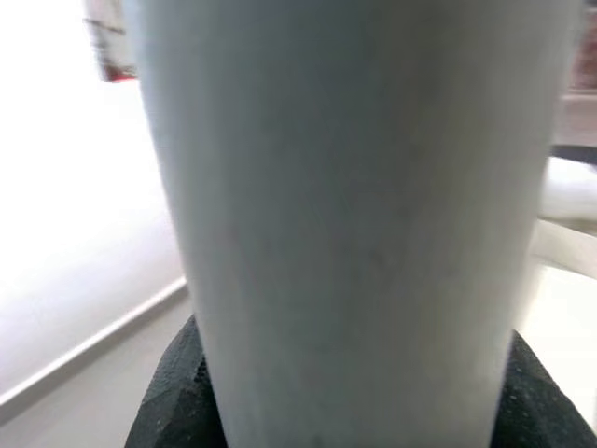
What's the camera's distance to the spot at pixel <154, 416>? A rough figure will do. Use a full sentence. From the lens, the spot at pixel <154, 416> is about 58mm away.
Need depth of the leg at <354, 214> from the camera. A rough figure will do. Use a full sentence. From the viewpoint of this photo, the leg at <354, 214> is 40mm away.
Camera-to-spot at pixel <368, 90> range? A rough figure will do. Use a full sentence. Seen from the camera, the spot at pixel <368, 90> lies at a depth of 35mm.
